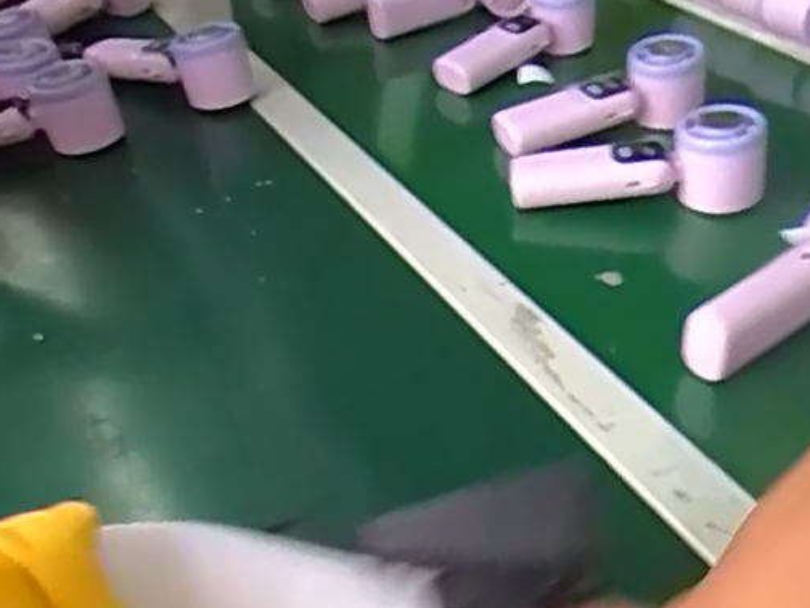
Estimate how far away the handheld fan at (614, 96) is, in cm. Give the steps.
Opposite edges: (507, 153), (705, 53)
Real span ≈ 16.8 cm
Span in the image = sqrt((705 - 507)^2 + (153 - 53)^2) = 222 px
Focal length ≈ 930 px
Depth = focal length * real span / span in the image = 930 * 16.8 / 222 = 70.4 cm
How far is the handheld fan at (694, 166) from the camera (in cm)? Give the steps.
Opposite edges: (511, 159), (767, 158)
Real span ≈ 17.1 cm
Span in the image = sqrt((767 - 511)^2 + (159 - 158)^2) = 256 px
Depth = focal length * real span / span in the image = 930 * 17.1 / 256 = 62.1 cm
